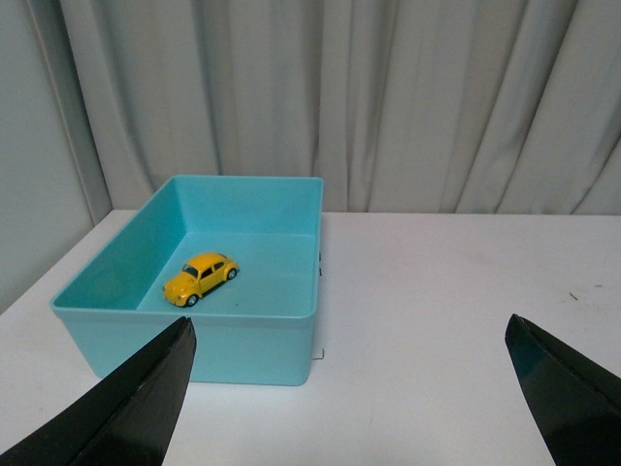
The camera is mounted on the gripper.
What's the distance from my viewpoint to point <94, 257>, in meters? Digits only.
0.387
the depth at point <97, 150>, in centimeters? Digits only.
63.1
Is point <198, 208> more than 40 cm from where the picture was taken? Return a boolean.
true
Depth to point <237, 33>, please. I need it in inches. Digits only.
20.7
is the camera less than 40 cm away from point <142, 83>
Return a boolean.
false
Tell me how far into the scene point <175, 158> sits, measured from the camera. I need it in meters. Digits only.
0.632
